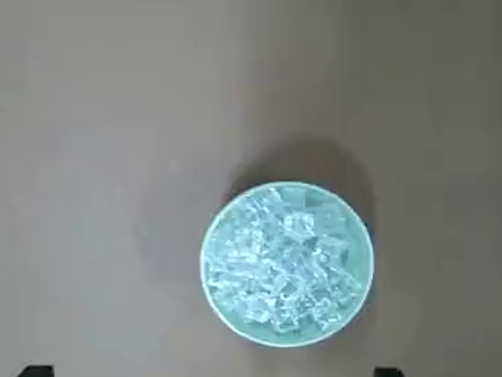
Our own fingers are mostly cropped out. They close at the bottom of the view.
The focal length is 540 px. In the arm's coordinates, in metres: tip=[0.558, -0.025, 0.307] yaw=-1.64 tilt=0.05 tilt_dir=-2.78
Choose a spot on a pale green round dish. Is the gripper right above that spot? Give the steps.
Pale green round dish: pixel (356, 262)
Spot straight below the gripper: (233, 207)
Gap right in the image ≈ 0.098 m
Gap up in the image ≈ -0.046 m
Image right, in the arm's axes = (cos(yaw), sin(yaw)) = (cos(-1.64), sin(-1.64)) = (-0.069, -0.998)
Image up, in the arm's axes = (-sin(yaw), cos(yaw)) = (0.998, -0.069)
Move = gap right × image right + gap up × image up = 0.098 × (-0.069, -0.998) + (-0.046) × (0.998, -0.069) = (-0.053, -0.095) m
New position = tip + move = (0.558, -0.025) + (-0.053, -0.095) = (0.505, -0.120) m
Distance to move = √((-0.053)² + (-0.095)²) = 0.109 m
Lined up (within 0.02 m)? 0.109 ≥ 0.02, so no
